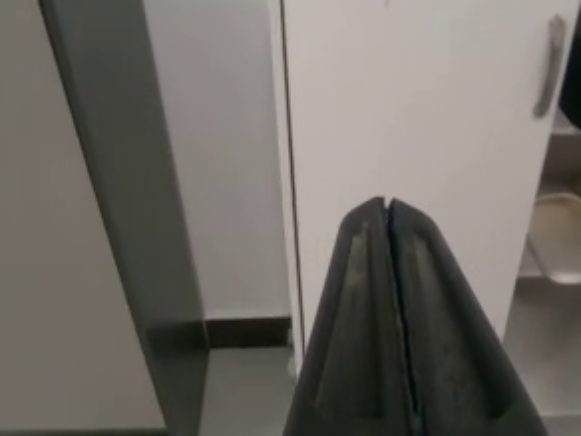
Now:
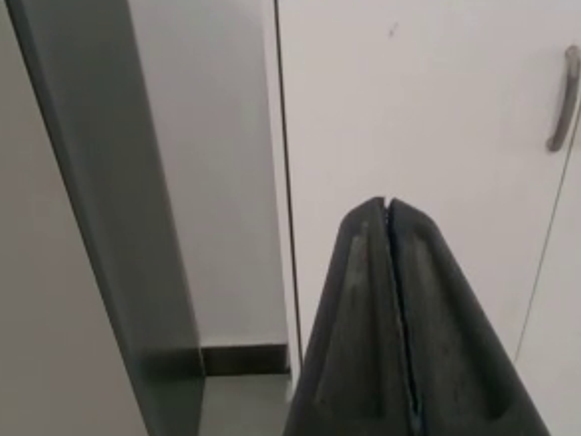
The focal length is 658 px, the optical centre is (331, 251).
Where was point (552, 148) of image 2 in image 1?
[538, 114]
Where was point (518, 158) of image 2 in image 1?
[504, 126]
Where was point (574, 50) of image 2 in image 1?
[557, 21]
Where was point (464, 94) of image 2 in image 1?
[455, 63]
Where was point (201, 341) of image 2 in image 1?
[206, 313]
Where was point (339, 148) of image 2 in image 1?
[338, 114]
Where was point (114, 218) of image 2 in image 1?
[126, 183]
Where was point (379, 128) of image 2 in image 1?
[375, 95]
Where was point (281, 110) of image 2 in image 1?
[284, 77]
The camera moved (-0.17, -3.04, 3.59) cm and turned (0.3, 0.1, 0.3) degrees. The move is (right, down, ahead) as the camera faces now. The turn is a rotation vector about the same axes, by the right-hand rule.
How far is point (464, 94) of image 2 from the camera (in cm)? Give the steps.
Match in image 1: (455, 63)
Lens distortion: small
Without the rotation = (455, 63) rotated by (-0.3, -0.1, -0.3) degrees = (453, 66)
Disparity in y = 66 - 94 = -28 px
Pixels from centre = 66 - 251 = -185 px
Depth = (focal length · move down - pixels from centre · move ahead) / disparity = (658 · (-3.04) - (-185) · 3.59) / (-28) = (-2000.32 - (-664.15)) / (-28) = -1336.17 / (-28) = 47.7 cm
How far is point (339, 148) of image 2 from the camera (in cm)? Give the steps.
Match in image 1: (338, 114)
Lens distortion: small
Without the rotation = (338, 114) rotated by (-0.3, -0.1, -0.3) degrees = (336, 118)
Disparity in y = 118 - 148 = -30 px
Pixels from centre = 118 - 251 = -133 px
Depth = (focal length · move down - pixels from centre · move ahead) / disparity = (658 · (-3.04) - (-133) · 3.59) / (-30) = (-2000.32 - (-477.47)) / (-30) = -1522.85 / (-30) = 50.8 cm
